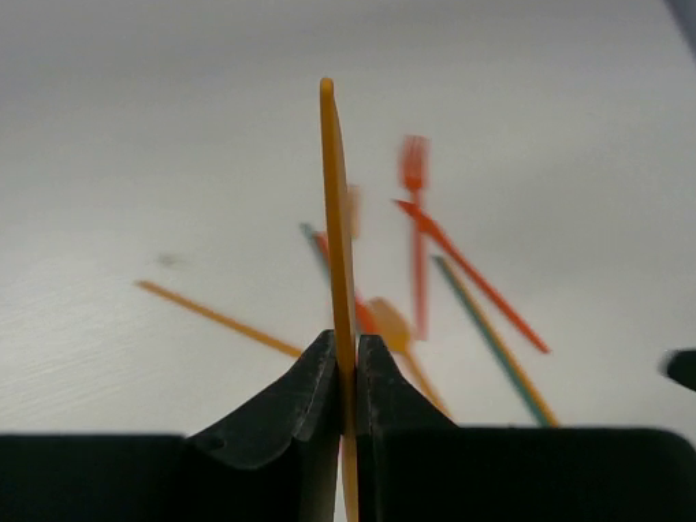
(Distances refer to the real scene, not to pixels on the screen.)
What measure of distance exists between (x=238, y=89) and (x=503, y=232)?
10.32 inches

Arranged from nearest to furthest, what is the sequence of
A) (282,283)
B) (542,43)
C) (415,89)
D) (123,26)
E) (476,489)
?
(476,489) < (282,283) < (123,26) < (415,89) < (542,43)

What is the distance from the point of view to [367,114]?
480 millimetres

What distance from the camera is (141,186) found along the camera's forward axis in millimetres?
416

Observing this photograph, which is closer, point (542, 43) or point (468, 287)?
point (468, 287)

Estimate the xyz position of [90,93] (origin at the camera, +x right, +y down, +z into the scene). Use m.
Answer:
(-0.199, -0.130, 0.426)

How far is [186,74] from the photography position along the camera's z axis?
0.450m

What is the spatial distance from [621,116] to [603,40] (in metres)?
0.092

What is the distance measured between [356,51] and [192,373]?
12.49 inches

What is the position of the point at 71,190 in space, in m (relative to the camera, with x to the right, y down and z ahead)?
(-0.203, -0.052, 0.403)

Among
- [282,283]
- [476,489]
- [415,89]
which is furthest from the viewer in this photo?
[415,89]

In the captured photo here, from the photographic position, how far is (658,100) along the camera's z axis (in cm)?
57.1

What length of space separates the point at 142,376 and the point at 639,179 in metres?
0.498

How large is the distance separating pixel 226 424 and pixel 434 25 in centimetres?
51.9

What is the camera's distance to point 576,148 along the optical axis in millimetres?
527

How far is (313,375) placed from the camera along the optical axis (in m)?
0.109

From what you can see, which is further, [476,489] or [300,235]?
[300,235]

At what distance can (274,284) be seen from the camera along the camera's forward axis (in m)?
0.419

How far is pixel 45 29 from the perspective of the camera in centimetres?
43.2

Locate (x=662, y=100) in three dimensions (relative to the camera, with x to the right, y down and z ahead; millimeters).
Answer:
(345, -176, 573)

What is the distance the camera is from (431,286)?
0.450 meters

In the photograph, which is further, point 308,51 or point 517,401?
point 308,51
